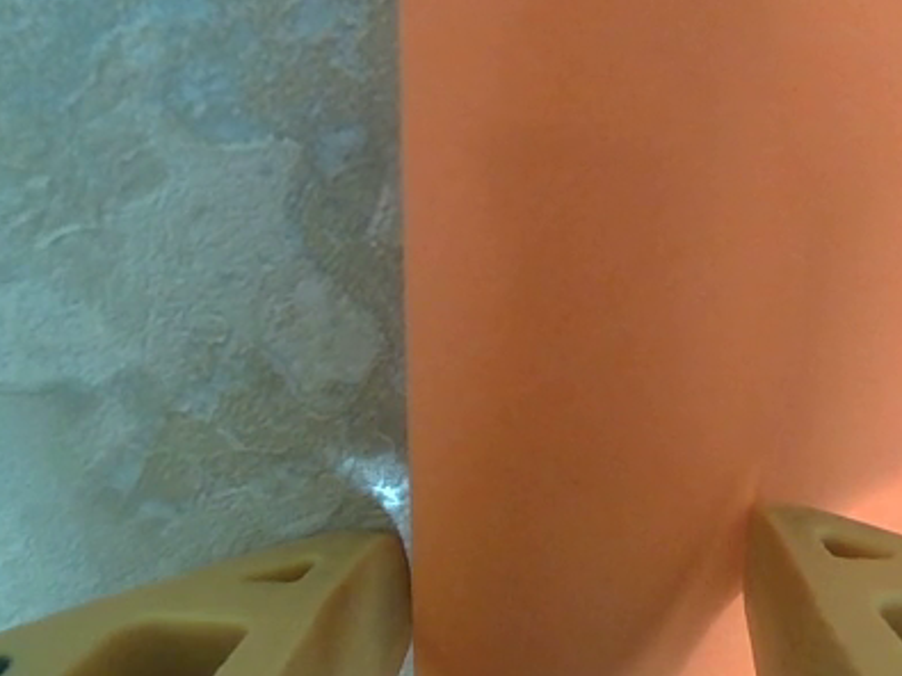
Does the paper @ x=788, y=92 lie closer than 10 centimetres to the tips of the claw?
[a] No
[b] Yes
b
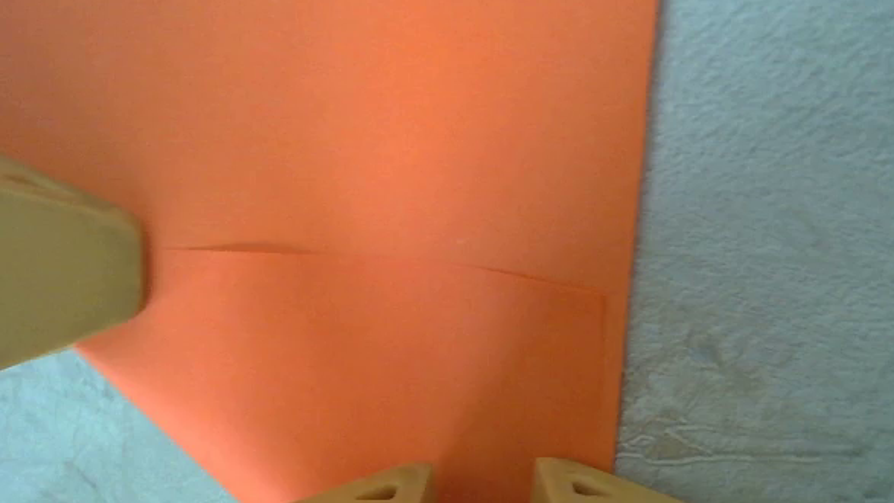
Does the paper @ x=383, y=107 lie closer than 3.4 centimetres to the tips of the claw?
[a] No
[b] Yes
a
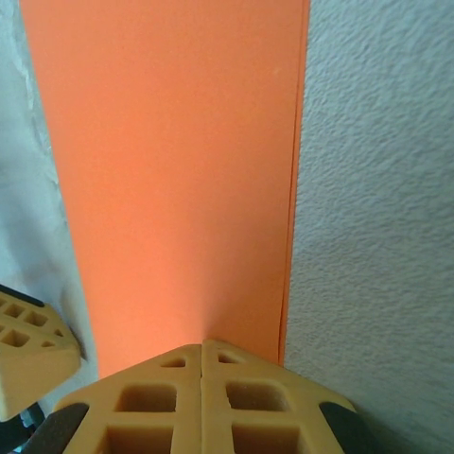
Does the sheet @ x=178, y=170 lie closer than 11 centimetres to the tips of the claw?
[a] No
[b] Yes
b
